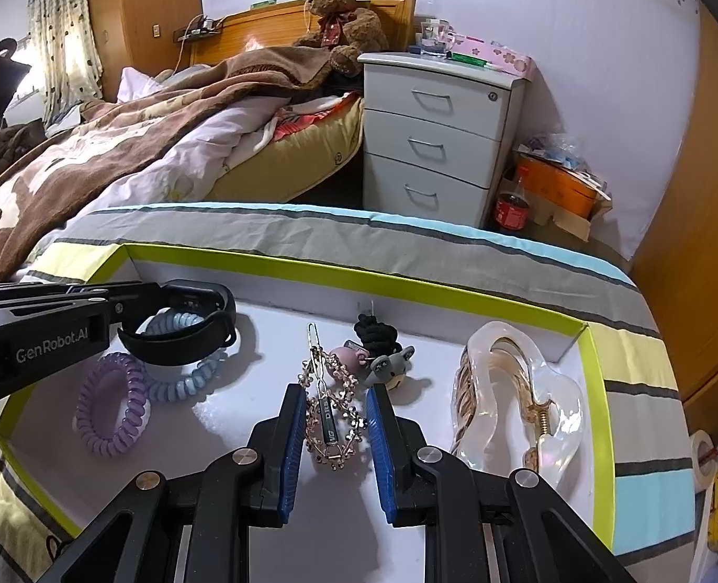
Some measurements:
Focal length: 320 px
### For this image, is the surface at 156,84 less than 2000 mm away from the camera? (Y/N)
Y

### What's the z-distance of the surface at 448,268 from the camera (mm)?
The surface at 448,268 sits about 202 mm away.

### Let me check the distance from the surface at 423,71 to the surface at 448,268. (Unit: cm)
Estimated: 70.0 cm.

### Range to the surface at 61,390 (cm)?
Looks like 11.8 cm.

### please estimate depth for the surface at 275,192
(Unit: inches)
Close to 28.6 in.

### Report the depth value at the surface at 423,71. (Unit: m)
0.648 m.

